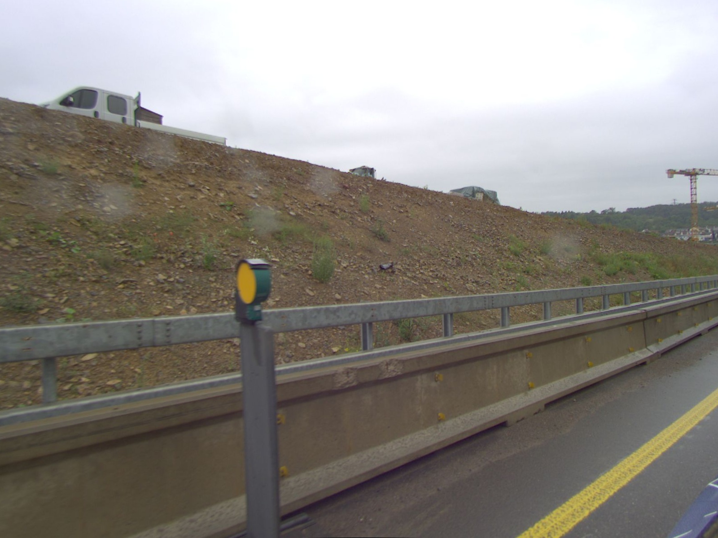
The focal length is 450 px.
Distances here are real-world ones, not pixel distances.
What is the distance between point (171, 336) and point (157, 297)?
58.9 inches

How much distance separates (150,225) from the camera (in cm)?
842

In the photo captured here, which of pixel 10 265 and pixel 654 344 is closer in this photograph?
pixel 10 265

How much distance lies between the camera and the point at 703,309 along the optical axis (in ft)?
33.0

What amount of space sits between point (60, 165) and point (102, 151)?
1287mm

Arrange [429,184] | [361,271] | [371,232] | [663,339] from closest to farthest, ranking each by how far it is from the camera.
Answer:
[663,339]
[361,271]
[371,232]
[429,184]

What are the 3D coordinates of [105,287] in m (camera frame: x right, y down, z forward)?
(-3.57, 0.25, 6.33)

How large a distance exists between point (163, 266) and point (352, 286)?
369 centimetres

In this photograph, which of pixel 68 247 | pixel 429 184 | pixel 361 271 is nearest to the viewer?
pixel 68 247

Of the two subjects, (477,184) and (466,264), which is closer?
(466,264)

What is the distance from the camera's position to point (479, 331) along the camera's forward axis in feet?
31.4

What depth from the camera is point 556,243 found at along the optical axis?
2364 centimetres

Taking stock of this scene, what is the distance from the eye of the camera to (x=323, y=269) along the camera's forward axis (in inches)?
348

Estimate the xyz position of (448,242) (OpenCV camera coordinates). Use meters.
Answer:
(3.10, -0.87, 15.25)

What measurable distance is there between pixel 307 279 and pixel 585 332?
5.06 meters

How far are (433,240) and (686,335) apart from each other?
777cm

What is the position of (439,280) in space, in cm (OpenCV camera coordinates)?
(212, 30, 1162)

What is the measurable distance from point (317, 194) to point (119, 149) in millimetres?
5490

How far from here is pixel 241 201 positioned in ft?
36.3

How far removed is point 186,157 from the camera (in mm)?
11748

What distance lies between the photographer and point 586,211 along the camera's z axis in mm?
32372

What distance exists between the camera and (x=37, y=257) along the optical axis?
6.47 m

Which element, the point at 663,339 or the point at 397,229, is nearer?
the point at 663,339
